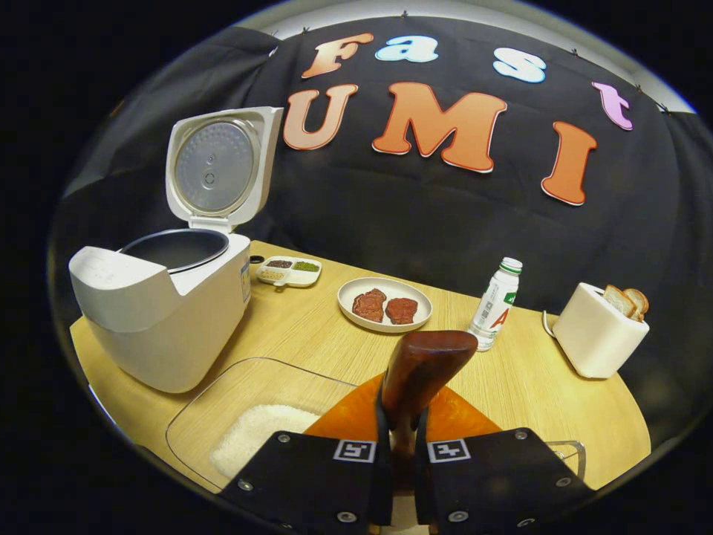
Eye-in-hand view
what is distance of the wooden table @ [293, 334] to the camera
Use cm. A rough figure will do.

Close to 39 centimeters.

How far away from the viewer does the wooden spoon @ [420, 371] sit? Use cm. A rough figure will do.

7 centimeters, roughly.

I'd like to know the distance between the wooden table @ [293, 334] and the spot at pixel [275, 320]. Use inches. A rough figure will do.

My estimate is 2 inches.

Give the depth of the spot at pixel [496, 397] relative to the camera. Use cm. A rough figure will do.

25 centimeters from the camera.

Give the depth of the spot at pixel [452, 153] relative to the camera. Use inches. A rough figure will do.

It's about 22 inches away.

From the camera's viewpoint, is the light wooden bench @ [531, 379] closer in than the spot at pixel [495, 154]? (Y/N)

Y

